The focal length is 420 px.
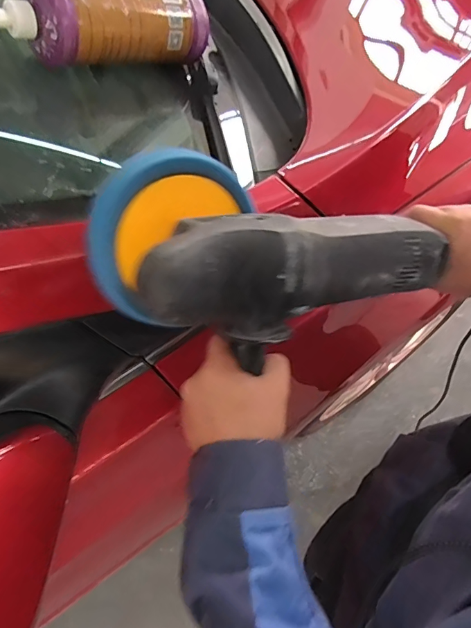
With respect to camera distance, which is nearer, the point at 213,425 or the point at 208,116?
the point at 213,425

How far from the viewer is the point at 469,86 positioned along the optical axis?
40.73 inches

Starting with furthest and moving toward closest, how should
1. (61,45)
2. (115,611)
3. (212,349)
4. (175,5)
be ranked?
(115,611), (175,5), (61,45), (212,349)

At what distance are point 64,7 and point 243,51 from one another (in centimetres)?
32.3

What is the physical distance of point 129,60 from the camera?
50.0 centimetres

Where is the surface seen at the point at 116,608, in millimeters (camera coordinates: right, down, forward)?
(-325, 803, 1127)

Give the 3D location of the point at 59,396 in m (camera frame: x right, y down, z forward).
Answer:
(-0.144, 0.068, 0.348)

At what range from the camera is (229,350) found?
0.34 metres

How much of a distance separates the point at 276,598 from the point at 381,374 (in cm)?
97.3

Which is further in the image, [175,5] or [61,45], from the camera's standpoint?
[175,5]

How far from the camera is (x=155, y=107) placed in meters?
0.50

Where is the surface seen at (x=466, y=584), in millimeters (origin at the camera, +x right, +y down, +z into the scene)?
(116, 136, 202)

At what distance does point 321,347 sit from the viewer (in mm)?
786

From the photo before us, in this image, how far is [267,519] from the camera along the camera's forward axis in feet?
0.96

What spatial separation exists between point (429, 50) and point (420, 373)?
983mm

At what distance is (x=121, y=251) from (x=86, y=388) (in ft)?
0.40

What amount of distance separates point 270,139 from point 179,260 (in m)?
0.37

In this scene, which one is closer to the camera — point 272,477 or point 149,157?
point 272,477

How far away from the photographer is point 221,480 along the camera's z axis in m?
0.30

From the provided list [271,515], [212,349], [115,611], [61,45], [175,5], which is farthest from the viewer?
[115,611]

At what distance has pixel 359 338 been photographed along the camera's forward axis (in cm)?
79.7

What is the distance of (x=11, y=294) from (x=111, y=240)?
0.287 feet

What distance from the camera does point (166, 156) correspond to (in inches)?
13.50
